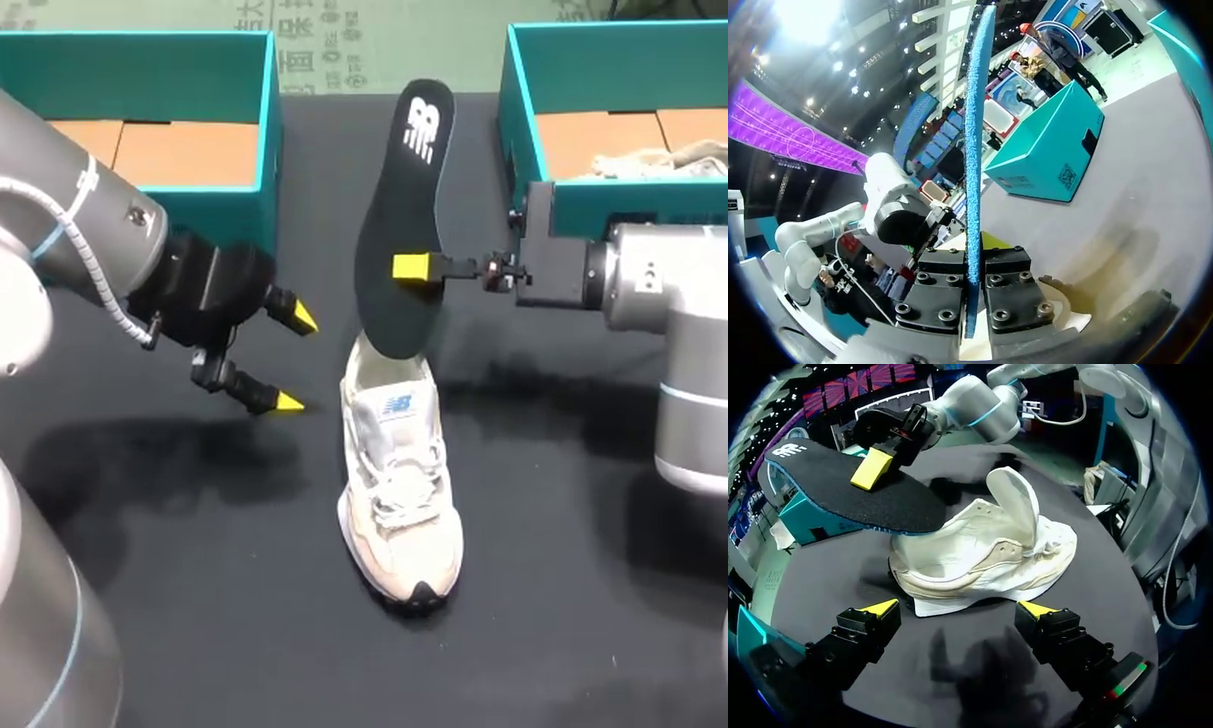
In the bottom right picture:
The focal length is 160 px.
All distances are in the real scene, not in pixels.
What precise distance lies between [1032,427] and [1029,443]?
1338mm

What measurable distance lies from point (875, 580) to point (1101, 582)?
16.37 inches

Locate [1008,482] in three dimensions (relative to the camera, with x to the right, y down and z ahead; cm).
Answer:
(4.2, -6.2, 14.3)

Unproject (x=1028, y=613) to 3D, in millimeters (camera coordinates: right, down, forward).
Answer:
(39, 42, 88)

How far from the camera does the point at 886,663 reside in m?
0.159

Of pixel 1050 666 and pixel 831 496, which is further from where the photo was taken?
pixel 1050 666

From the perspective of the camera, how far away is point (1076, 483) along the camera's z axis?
1840 mm

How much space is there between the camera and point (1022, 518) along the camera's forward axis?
18.3 centimetres

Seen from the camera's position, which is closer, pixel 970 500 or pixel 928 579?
pixel 928 579

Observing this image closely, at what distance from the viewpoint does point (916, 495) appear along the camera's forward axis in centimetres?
14.3

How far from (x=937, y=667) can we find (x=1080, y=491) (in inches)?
93.88

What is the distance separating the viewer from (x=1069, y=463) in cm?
245.0

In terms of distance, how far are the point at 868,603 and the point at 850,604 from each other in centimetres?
4.2

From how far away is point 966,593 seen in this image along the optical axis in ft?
0.573

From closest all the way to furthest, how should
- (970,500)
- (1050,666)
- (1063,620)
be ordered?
(1063,620), (1050,666), (970,500)

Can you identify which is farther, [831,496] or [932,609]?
[932,609]

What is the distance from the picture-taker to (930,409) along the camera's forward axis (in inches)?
8.00

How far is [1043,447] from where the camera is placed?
3027 mm

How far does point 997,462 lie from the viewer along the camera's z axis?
55.9 cm

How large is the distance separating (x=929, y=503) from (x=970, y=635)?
0.560 feet

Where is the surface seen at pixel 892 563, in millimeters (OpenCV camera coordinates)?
(-79, 20, 159)

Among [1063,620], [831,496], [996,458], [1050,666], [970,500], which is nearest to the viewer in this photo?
[1063,620]

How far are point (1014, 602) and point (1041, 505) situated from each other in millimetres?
266
